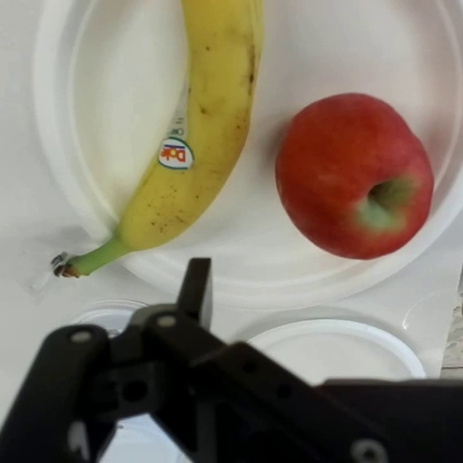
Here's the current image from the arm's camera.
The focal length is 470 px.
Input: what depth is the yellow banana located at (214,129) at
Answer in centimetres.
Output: 21.5 cm
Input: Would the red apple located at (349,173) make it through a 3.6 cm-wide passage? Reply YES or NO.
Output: NO
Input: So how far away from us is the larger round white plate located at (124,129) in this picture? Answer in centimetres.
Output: 24.2 cm
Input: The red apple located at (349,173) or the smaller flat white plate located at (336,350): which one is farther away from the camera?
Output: the smaller flat white plate
